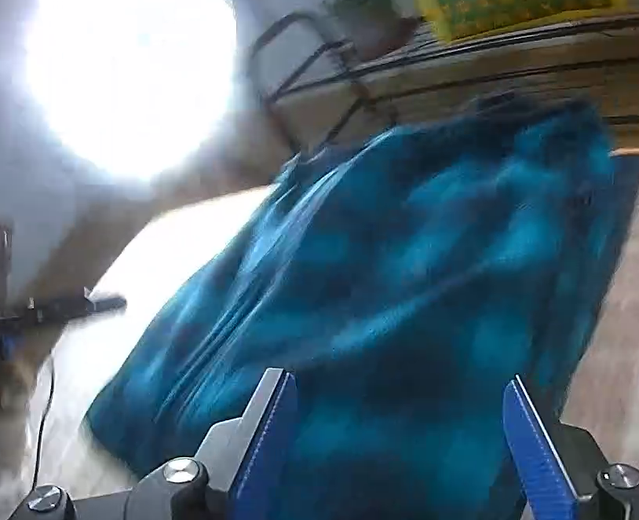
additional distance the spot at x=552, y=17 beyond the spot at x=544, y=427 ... 0.539 meters.
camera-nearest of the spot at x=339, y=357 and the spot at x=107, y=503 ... The spot at x=107, y=503.
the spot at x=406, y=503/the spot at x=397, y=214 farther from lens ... The spot at x=397, y=214.
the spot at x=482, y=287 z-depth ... 0.190 meters.
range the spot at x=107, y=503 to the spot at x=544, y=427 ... 0.087 meters.
